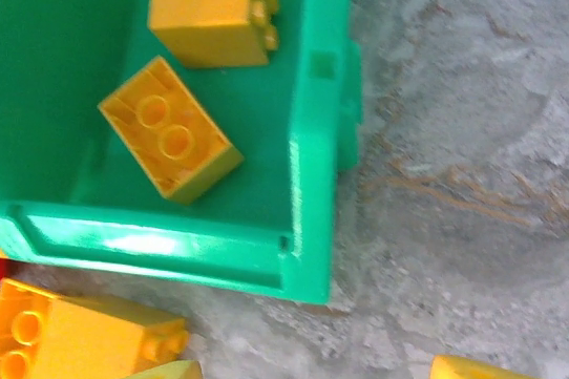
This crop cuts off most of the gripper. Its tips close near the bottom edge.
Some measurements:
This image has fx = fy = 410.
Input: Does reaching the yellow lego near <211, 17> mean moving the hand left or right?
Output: I'd say left.
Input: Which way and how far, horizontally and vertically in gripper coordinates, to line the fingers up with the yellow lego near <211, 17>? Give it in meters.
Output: In the gripper's frame, pointing the fingers straight at the yellow lego near <211, 17> calls for a shift of 0.038 m to the left and 0.076 m up.
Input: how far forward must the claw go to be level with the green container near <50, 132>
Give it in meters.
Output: Something like 0.082 m.
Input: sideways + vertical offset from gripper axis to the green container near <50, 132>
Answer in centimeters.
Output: It's 9.8 cm to the left and 3.8 cm up in the gripper's frame.
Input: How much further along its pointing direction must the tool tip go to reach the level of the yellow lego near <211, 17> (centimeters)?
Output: 9.8 cm in the pointing direction.
